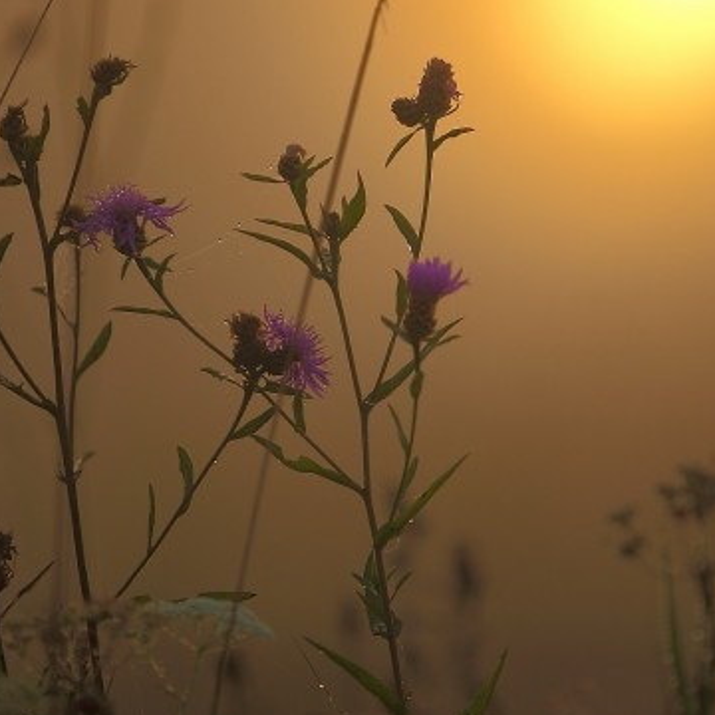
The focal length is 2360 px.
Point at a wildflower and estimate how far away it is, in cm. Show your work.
Pixel: (124, 219)
Edge pixels: (74, 227), (183, 209)
Size in pixels = √((183 - 74)² + (227 - 209)²) = 110 px
Real size ≈ 3.5 cm
Depth = focal length · real size / size in pixels = 2360 · 3.5 / 110 = 75.1 cm
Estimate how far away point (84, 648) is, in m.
0.631
